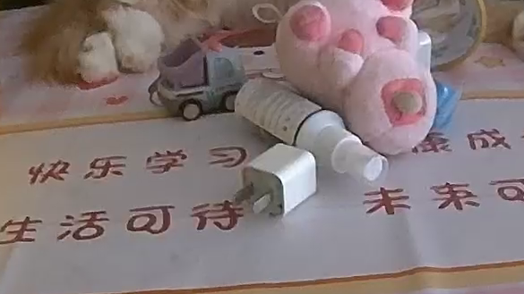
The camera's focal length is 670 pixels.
[request] Which half of the picture would contain the tape roll, left or right, after a flip that keeps the left and right edges where they are?
[reply] Right.
[request] Suppose the camera faces due south. Is the pink plush paw on the west or east side of the tape roll?
[reply] East.
[request] If a banner gradually covered the image from the bottom up, which of the pink plush paw or the white charger plug would be hidden first?
[reply] The white charger plug.
[request] Is there more horizontal room between the pink plush paw and the right edge of the photo than between it and the left edge?
[reply] No.
